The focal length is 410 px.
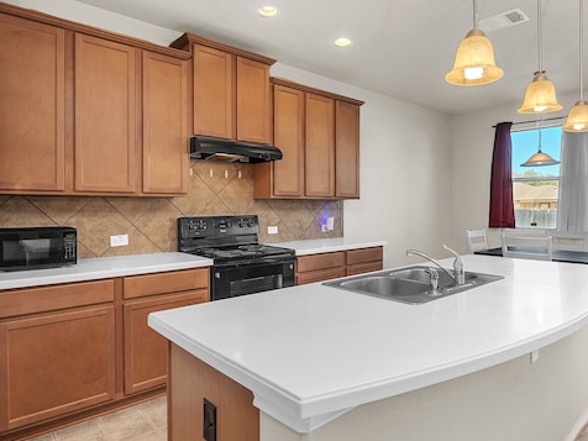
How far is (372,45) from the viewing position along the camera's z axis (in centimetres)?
357

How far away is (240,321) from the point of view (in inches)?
54.3

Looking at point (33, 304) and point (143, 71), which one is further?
point (143, 71)

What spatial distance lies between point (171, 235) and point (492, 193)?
14.6 feet

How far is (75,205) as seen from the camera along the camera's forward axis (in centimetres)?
296

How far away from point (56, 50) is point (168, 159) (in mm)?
919

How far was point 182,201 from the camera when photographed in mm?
3454

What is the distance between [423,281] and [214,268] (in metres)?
1.47

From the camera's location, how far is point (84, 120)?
2687 millimetres

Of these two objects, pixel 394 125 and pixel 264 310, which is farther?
pixel 394 125

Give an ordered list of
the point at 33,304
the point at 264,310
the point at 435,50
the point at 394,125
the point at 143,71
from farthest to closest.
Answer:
the point at 394,125, the point at 435,50, the point at 143,71, the point at 33,304, the point at 264,310

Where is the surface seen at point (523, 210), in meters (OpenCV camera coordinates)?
(3.19, -0.14, 5.50)

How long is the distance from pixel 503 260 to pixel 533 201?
327 cm

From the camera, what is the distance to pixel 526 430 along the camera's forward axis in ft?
5.46

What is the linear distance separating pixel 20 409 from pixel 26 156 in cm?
139

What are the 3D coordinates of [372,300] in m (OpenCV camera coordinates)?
(0.31, 0.32, 1.62)

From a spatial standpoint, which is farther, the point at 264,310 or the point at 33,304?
the point at 33,304

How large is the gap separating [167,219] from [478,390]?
2.64 metres

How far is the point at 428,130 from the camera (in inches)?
232

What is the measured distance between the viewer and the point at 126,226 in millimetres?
3178

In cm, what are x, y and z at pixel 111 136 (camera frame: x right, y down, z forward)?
(-119, -56, 280)

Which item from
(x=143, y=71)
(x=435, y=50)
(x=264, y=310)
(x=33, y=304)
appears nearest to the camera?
(x=264, y=310)

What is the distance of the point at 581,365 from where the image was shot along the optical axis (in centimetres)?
220
